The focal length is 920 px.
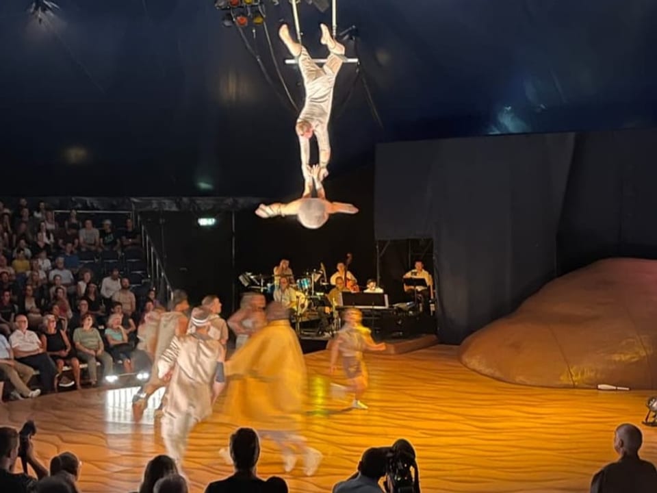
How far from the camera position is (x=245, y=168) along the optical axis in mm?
17344

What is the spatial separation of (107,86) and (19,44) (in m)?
1.56

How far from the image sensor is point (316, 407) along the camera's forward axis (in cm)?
1030

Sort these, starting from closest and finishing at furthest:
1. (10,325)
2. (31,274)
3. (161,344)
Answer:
1. (161,344)
2. (10,325)
3. (31,274)

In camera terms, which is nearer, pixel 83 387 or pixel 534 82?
pixel 83 387

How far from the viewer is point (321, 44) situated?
1459cm

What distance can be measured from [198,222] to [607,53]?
339 inches

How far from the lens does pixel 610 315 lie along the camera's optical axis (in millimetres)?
12328

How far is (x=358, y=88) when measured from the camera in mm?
15711

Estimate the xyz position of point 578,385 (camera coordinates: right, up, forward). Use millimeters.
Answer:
(3165, -1762, 11680)

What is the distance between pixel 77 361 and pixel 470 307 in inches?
257

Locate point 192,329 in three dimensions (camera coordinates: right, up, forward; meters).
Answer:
(-1.10, -0.67, 7.48)

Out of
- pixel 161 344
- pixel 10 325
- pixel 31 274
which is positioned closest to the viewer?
pixel 161 344

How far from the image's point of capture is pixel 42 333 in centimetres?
1138

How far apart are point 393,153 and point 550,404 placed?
634 cm

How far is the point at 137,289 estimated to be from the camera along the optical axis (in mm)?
15609

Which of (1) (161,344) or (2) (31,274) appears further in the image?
(2) (31,274)

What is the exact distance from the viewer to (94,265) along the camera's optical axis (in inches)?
609

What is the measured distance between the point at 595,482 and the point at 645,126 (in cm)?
1080

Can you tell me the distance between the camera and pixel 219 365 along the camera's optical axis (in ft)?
24.3

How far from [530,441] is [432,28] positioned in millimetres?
7376

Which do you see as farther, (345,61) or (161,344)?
(345,61)

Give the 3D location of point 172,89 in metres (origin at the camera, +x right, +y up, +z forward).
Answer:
(-2.57, 2.59, 15.20)
